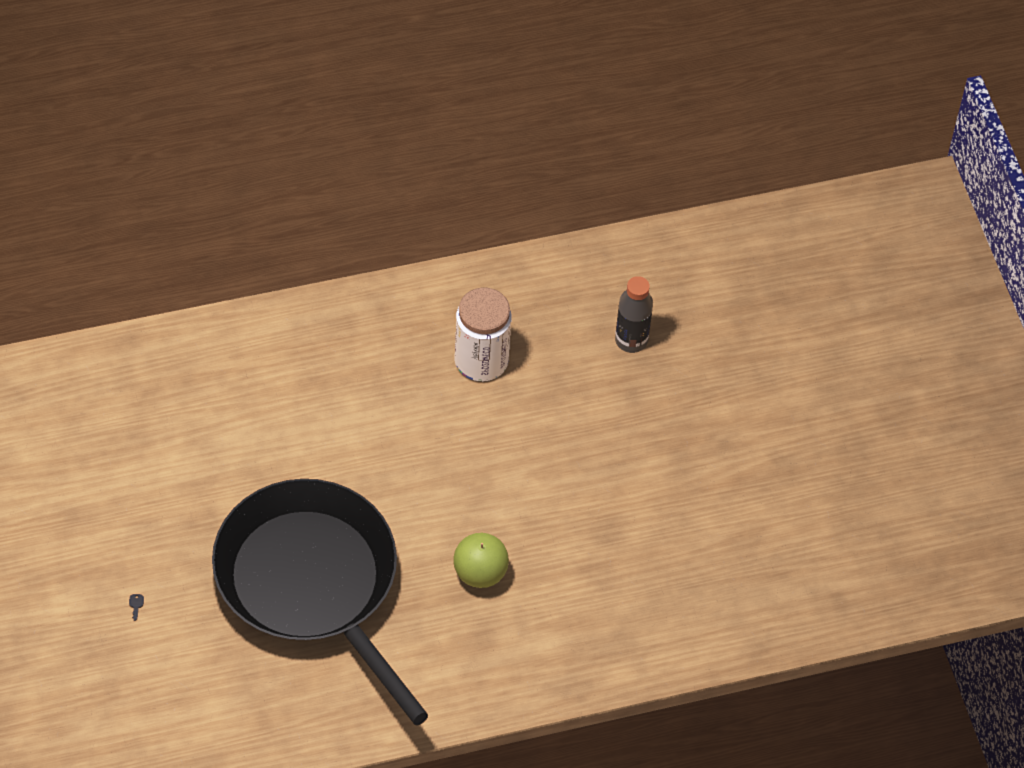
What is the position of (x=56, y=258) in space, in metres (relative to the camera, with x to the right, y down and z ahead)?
(-0.771, -0.212, 5.680)

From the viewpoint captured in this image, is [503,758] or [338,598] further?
[503,758]

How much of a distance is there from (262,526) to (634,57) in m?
1.795

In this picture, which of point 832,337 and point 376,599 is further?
point 832,337

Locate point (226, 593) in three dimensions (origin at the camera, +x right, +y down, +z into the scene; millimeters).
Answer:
(-369, 271, 4339)

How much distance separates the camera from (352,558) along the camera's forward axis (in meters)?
4.410

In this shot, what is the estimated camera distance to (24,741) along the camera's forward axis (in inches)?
167.47

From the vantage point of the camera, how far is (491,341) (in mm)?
4481

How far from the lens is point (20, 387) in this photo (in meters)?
4.535

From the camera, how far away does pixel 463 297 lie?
4.485 m

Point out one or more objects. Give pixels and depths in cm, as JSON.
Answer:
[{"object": "pan", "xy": [311, 568], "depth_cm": 439.9}, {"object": "jar", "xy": [482, 334], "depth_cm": 447.2}]

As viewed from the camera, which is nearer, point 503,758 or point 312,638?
point 312,638

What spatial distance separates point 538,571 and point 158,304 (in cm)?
142.7

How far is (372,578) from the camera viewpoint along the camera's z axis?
4.395 meters

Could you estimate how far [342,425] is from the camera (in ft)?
14.839

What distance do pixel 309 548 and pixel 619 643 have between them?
0.427 metres

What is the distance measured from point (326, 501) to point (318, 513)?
2.2 centimetres

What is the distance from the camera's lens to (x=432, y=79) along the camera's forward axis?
5914 millimetres
